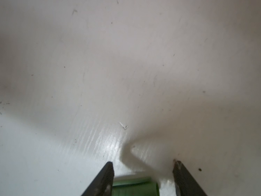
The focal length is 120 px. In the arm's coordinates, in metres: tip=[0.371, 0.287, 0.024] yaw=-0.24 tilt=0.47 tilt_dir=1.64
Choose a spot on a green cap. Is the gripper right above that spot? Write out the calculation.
Green cap: pixel (135, 193)
Going straight down, the gripper lands at: (144, 161)
Gap right in the image ≈ -0.008 m
Gap up in the image ≈ -0.023 m
Image right, in the arm's axes = (cos(yaw), sin(yaw)) = (cos(-0.24), sin(-0.24)) = (0.971, -0.238)
Image up, in the arm's axes = (-sin(yaw), cos(yaw)) = (0.238, 0.971)
Move = gap right · image right + gap up · image up = -0.008 · (0.971, -0.238) + (-0.023) · (0.238, 0.971) = (-0.013, -0.020) m
Goal = tip + move = (0.371, 0.287) + (-0.013, -0.020) = (0.358, 0.267) m
Distance to move = √((-0.013)² + (-0.020)²) = 0.024 m
Lined up (within 0.02 m)? 0.024 ≥ 0.02, so no
